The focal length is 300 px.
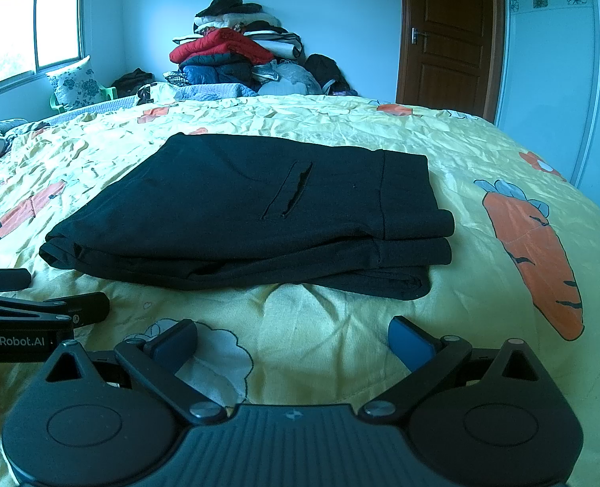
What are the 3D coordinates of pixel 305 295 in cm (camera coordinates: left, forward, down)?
(-0.3, 15.5, 2.7)

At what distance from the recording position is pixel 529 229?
20.8 centimetres

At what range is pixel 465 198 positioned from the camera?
0.248 m

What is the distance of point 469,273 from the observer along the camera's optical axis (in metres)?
0.164

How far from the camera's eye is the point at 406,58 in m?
1.912

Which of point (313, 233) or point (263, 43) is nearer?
point (313, 233)

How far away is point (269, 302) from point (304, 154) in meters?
0.149

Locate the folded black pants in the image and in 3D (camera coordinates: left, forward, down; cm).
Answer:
[257,209], at (2.7, 19.0, -2.2)

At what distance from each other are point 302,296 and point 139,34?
127.41 inches

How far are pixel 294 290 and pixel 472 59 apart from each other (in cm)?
263.4

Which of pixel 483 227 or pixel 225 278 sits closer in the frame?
pixel 225 278

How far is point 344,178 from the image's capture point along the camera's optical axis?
0.215 m

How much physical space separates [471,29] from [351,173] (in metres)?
2.564

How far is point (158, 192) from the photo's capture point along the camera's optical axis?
0.739 feet

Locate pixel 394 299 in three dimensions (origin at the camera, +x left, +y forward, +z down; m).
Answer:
(-0.051, 0.152, 0.030)

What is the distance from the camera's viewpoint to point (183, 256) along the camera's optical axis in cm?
15.6

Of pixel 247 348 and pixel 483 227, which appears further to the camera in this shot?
pixel 483 227

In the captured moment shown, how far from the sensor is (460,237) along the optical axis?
0.195 meters
